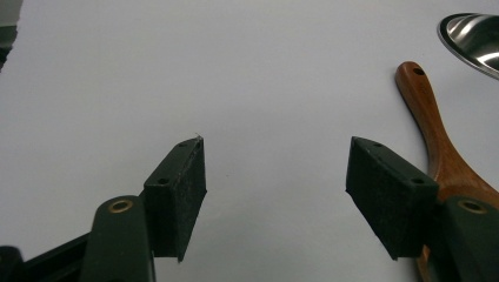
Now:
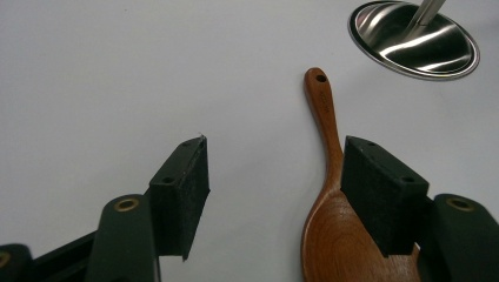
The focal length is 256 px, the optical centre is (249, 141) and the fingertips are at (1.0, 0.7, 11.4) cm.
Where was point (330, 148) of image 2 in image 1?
[437, 138]
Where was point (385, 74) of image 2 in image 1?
[484, 80]
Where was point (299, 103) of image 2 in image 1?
[391, 95]
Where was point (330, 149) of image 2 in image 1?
[437, 139]
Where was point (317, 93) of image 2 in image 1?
[415, 84]
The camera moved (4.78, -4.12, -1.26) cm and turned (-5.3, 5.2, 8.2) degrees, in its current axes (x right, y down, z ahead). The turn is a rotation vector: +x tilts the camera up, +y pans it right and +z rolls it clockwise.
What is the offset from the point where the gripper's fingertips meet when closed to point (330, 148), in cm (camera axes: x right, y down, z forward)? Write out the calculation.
Same point in image 1: (437, 138)
Lens distortion: small
With the camera's turn undone = (437, 138) rotated by (5.3, -5.2, -8.2) degrees = (401, 91)
Parallax in x = 401 - 330 = 71 px
Pixels from centre = 401 - 249 = 152 px
Depth = (focal length * move right - pixels from centre * move ahead) / parallax = (256 * 4.78 - 152 * (-1.26)) / 71 = (1223.68 - (-191.52)) / 71 = 1415.2 / 71 = 19.9 cm
Right of the camera = (x - centre x) * depth / focal length = (330 - 249) * 19.9 / 256 = 6.3 cm
Down from the camera = (y - centre y) * depth / focal length = (148 - 141) * 19.9 / 256 = 0.5 cm
Offset = (right, down, depth) - fingertips = (6.3, 0.5, 19.9) - (1.0, 0.7, 11.4) = (5.3, -0.2, 8.5) cm
Is that point where the fingertips would close? no
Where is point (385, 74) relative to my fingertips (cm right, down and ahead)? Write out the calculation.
Same point in image 1: (484, 80)
Lens distortion: small
With the camera's turn undone = (484, 80) rotated by (5.3, -5.2, -8.2) degrees = (439, 30)
Parallax in x = 439 - 385 = 54 px
Pixels from centre = 439 - 249 = 190 px
Depth = (focal length * move right - pixels from centre * move ahead) / parallax = (256 * 4.78 - 190 * (-1.26)) / 54 = (1223.68 - (-239.4)) / 54 = 1463.08 / 54 = 27.1 cm
Right of the camera = (x - centre x) * depth / focal length = (385 - 249) * 27.1 / 256 = 14.4 cm
Down from the camera = (y - centre y) * depth / focal length = (74 - 141) * 27.1 / 256 = -7.1 cm
Offset = (right, down, depth) - fingertips = (14.4, -7.1, 27.1) - (1.0, 0.7, 11.4) = (13.4, -7.8, 15.7) cm
Is that point where the fingertips would close? no
